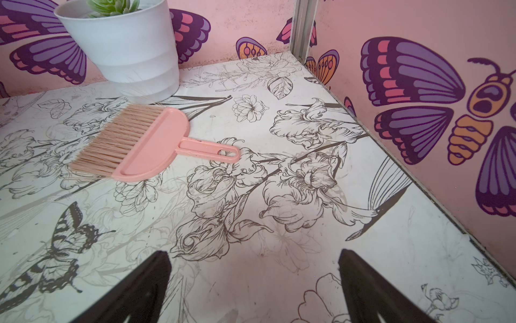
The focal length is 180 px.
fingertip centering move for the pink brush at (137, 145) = Left: 147 mm / up: 1 mm
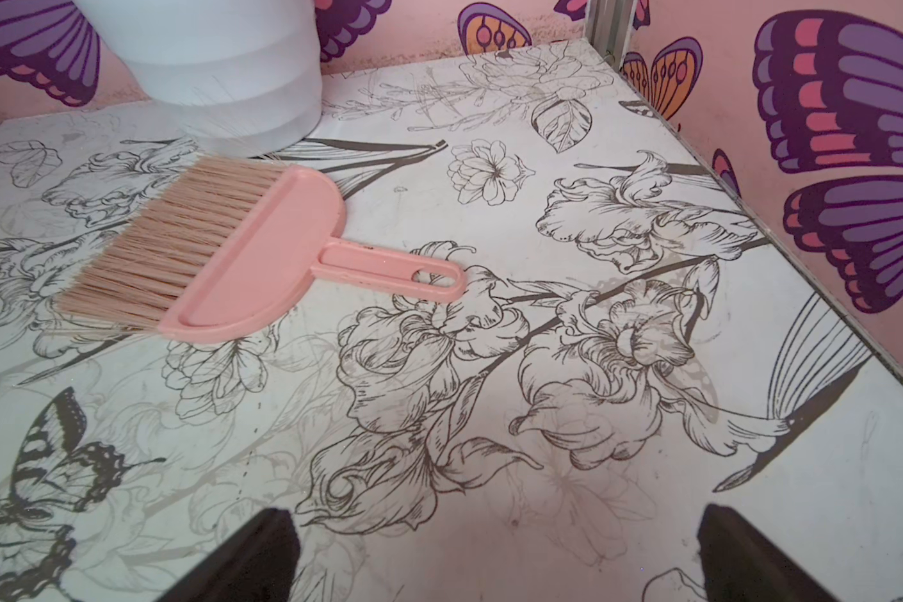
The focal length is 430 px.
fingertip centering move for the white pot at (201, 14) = Left: 150 mm / up: 106 mm
